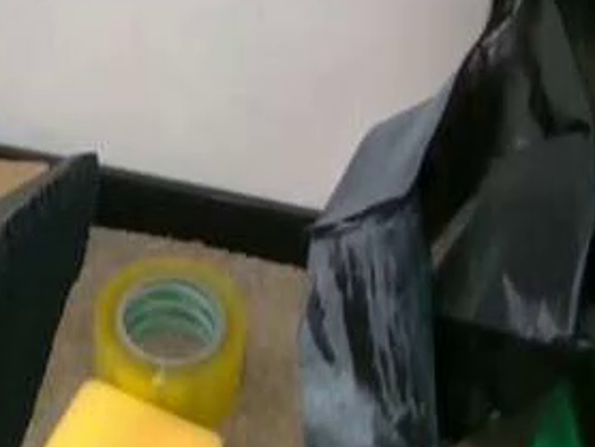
- estimated width of the yellow tape roll near x=170, y=315: 12 centimetres
- distance camera to the yellow tape roll near x=170, y=315: 59 centimetres
